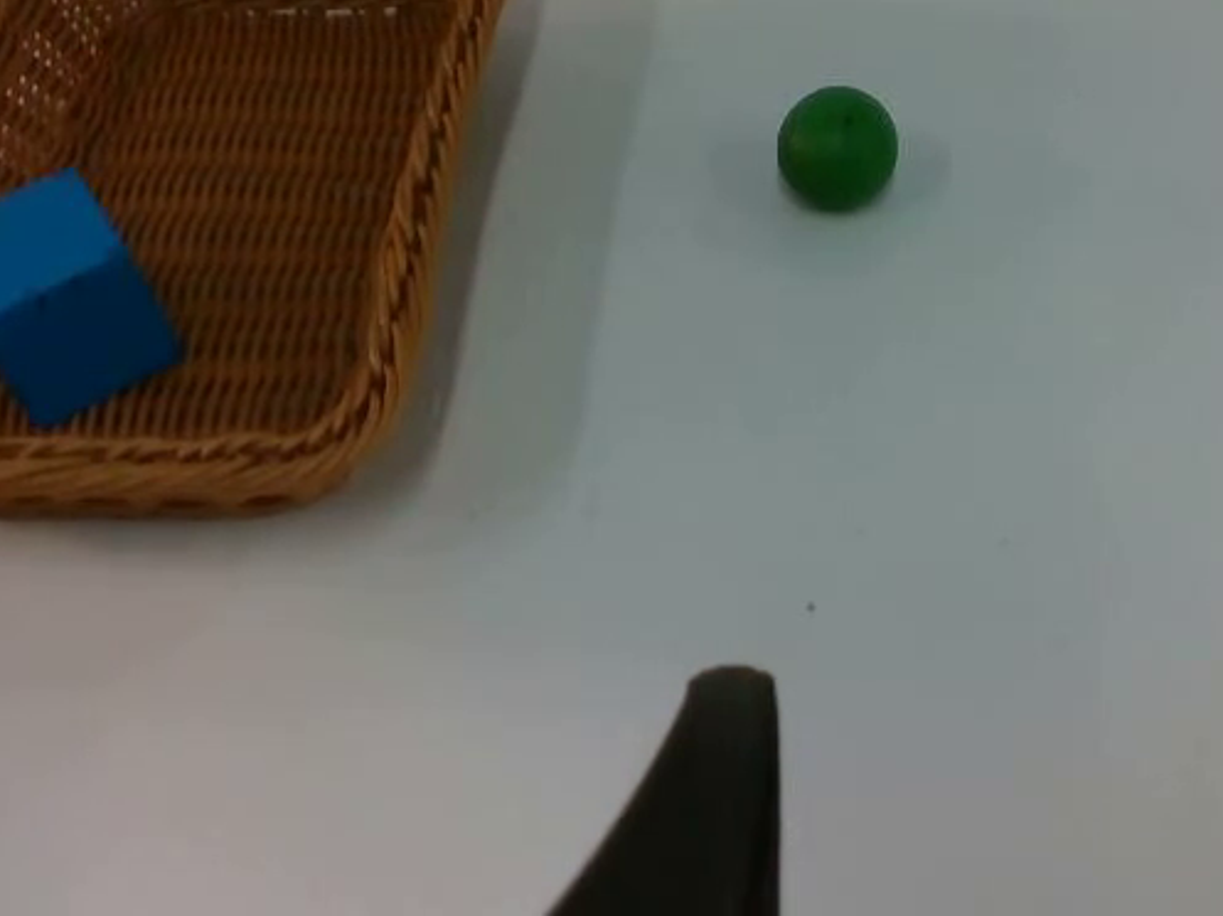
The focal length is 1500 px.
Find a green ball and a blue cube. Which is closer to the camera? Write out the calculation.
Green ball: at (835, 139), depth ≈ 53.0 cm
Blue cube: at (79, 331), depth ≈ 46.1 cm
Depths: 46.1 < 53.0
Closer: blue cube
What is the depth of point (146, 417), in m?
0.481
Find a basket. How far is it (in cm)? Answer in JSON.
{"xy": [244, 43], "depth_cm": 60.6}
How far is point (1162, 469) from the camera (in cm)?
47.1
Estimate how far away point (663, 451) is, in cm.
48.3
